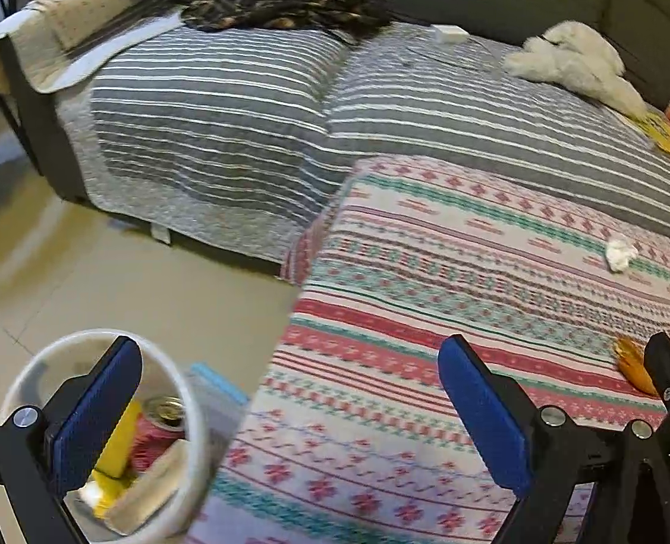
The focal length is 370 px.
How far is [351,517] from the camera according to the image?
18.4 centimetres

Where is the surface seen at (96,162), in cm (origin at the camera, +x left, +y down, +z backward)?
(45.4, -20.4, -57.2)

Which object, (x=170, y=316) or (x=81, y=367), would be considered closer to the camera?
(x=81, y=367)

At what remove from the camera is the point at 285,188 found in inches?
19.62

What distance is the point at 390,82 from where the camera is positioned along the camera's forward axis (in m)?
0.436

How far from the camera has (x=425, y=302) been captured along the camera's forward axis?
0.939ft

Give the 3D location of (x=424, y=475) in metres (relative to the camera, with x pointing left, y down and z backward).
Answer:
(-0.060, 0.129, -0.203)

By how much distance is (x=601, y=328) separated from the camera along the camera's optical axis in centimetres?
27.5

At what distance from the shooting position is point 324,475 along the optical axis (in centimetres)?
20.0

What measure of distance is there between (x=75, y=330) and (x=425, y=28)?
0.952m

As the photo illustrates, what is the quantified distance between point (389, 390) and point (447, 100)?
1.155 ft

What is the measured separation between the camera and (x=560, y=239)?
336 mm

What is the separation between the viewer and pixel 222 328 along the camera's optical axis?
2.016 ft

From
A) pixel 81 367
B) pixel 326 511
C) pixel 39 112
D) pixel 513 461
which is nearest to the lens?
pixel 513 461

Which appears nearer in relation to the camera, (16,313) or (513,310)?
(513,310)

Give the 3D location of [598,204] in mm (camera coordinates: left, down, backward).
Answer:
(-337, -74, -370)

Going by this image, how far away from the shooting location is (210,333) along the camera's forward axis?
606 millimetres

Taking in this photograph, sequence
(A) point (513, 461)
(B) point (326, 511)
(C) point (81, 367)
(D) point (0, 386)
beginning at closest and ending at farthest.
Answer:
(A) point (513, 461)
(B) point (326, 511)
(C) point (81, 367)
(D) point (0, 386)

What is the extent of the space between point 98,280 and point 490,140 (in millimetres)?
743

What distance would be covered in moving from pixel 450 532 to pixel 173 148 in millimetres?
578

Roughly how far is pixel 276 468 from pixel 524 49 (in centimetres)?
83.6

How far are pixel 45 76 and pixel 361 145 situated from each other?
0.644 m

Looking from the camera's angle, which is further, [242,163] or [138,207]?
[138,207]
